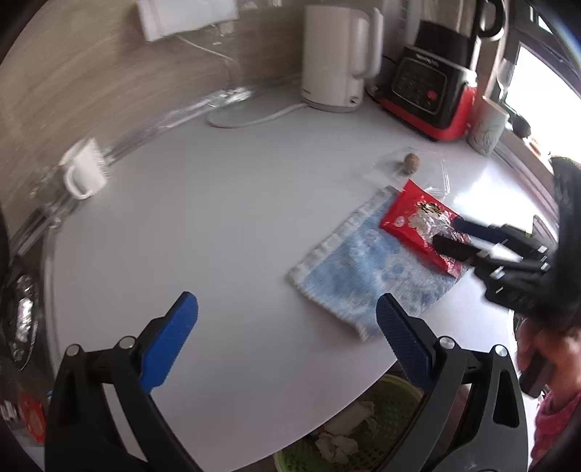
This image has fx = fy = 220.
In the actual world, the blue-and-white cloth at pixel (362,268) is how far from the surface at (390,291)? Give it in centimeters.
3.9 cm or so.
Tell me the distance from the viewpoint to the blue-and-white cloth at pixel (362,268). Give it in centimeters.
22.7 cm from the camera.
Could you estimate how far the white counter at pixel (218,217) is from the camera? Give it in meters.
0.269 m or so.
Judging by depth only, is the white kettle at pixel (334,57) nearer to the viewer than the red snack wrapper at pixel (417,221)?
No.
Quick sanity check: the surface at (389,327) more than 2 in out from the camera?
Yes.
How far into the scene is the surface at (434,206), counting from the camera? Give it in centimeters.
24.4 cm.
